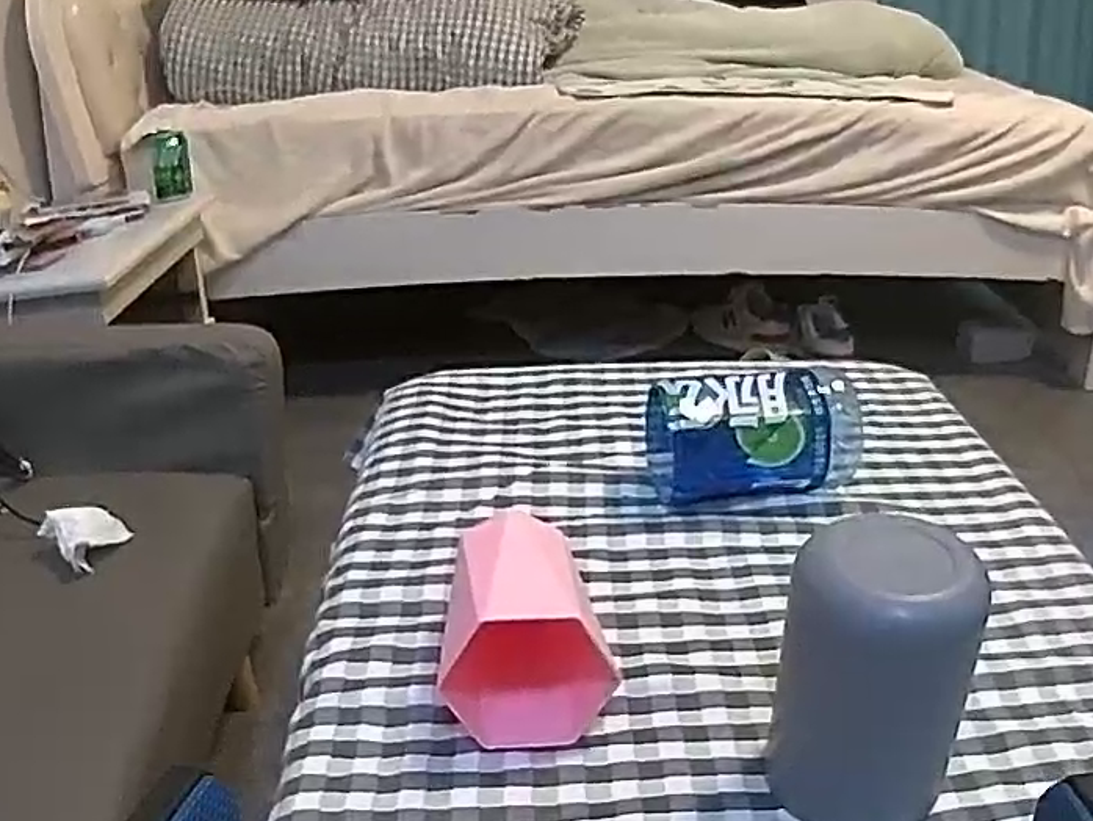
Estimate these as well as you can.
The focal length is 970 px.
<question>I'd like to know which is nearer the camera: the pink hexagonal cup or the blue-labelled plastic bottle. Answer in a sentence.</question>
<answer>The pink hexagonal cup sits closer.</answer>
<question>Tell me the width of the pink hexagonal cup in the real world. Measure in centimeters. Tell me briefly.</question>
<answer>About 6.2 cm, judging by the image.</answer>
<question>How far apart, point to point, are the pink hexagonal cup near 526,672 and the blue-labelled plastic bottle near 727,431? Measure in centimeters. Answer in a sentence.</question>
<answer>It comes to 20.1 cm.</answer>
